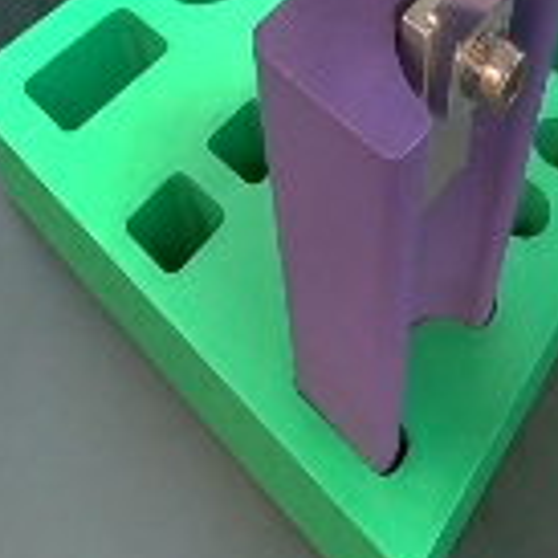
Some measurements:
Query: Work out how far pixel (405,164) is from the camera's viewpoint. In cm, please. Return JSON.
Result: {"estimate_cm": 10.2}
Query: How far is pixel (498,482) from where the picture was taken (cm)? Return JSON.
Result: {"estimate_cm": 22.1}
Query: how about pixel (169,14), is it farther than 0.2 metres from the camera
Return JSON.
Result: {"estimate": true}
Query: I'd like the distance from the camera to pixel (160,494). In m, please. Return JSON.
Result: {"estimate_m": 0.232}
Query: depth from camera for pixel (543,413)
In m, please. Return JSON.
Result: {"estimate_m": 0.231}
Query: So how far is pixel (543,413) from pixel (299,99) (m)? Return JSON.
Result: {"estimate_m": 0.166}
